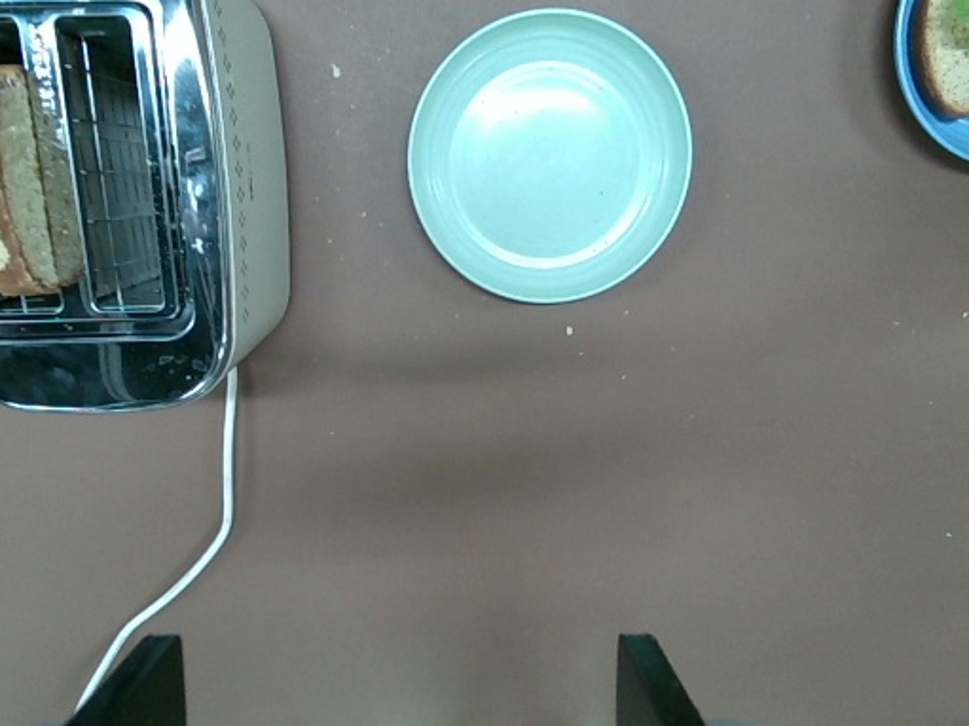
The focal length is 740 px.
Input: If only the right half of the picture were blacked out, would the toaster be mostly blacked out too?
Output: no
Input: Nudging the toaster so it sits further from the image's vertical centre line means moving it which way, right or left?
Output: left
